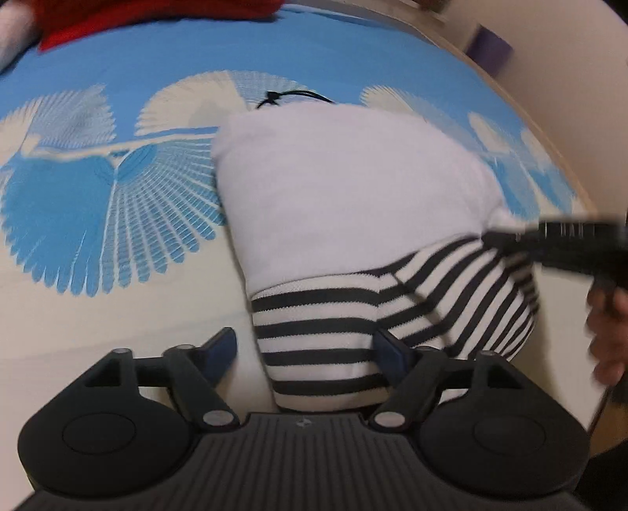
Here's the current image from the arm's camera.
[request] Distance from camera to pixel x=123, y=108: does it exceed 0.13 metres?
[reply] yes
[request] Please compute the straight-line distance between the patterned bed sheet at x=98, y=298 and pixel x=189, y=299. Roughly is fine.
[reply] 0.07 metres
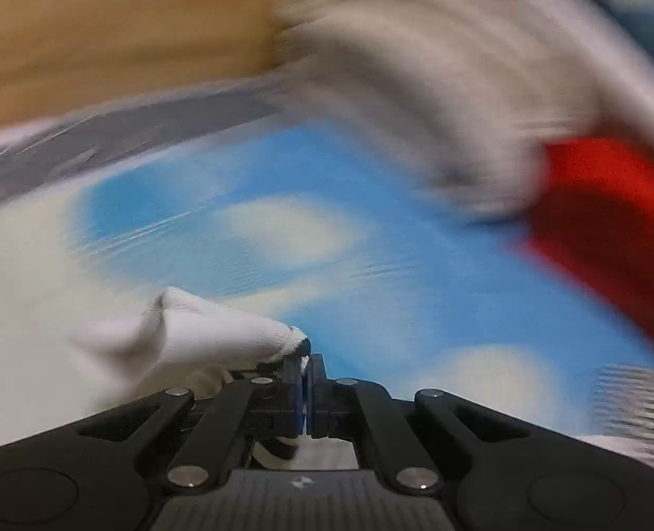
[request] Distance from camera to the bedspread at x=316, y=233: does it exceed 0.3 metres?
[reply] yes
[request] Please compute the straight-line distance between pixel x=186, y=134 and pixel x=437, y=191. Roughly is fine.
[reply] 0.41 metres
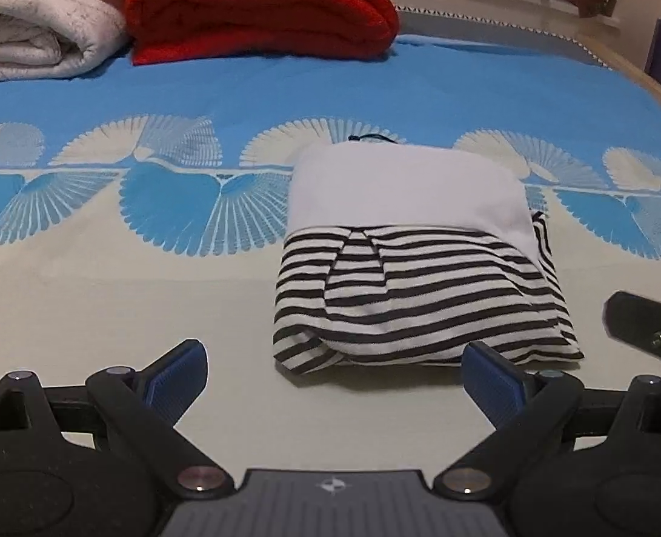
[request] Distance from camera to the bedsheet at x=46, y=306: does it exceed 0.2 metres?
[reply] yes
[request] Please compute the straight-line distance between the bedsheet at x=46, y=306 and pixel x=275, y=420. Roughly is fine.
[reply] 0.26 metres
